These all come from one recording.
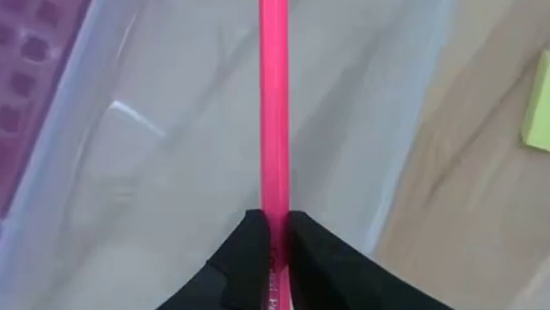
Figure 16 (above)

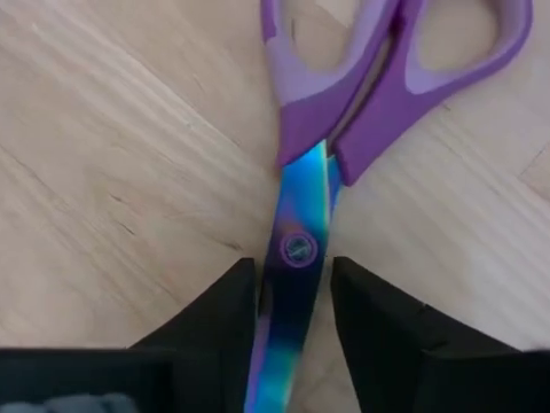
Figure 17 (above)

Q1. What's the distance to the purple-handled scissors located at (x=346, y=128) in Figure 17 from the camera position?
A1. I'd say 9.6 cm.

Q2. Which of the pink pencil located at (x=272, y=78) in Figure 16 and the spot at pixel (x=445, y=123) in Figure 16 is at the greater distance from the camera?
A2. The spot at pixel (x=445, y=123) in Figure 16 is the more distant one.

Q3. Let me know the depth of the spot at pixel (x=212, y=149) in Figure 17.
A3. It's about 10.0 cm away.

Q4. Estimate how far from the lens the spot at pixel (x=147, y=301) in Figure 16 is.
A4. Close to 17.9 cm.

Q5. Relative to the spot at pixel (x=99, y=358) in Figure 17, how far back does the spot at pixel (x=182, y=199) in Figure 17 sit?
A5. Close to 6.6 cm.

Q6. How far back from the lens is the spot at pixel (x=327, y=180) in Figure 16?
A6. Roughly 19.8 cm.

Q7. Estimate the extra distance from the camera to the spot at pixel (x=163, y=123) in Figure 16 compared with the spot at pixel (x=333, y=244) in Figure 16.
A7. Looks like 9.7 cm.

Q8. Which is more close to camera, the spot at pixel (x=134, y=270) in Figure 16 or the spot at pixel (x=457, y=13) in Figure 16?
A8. The nearer one is the spot at pixel (x=134, y=270) in Figure 16.

